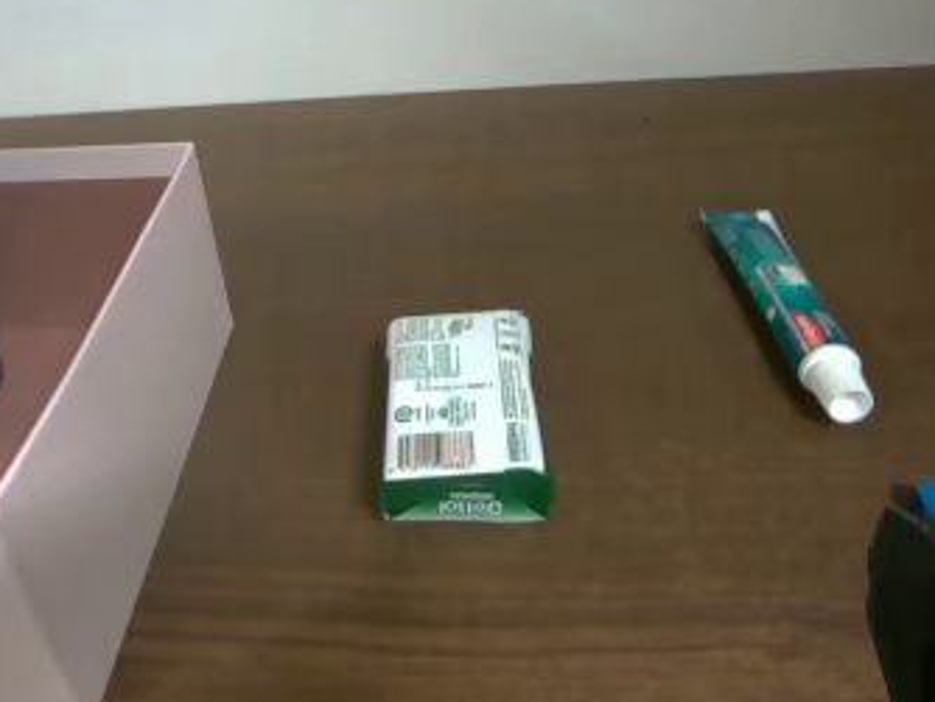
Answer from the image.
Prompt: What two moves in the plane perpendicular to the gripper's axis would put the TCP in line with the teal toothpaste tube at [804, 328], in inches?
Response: Right 6.3 in, down 4.1 in.

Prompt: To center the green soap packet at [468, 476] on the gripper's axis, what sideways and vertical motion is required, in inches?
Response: Right 1.0 in, down 4.7 in.

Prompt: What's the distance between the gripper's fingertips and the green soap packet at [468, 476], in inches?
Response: Approximately 8.0 in.

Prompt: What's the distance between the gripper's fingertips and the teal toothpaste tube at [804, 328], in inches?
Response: Approximately 11.8 in.

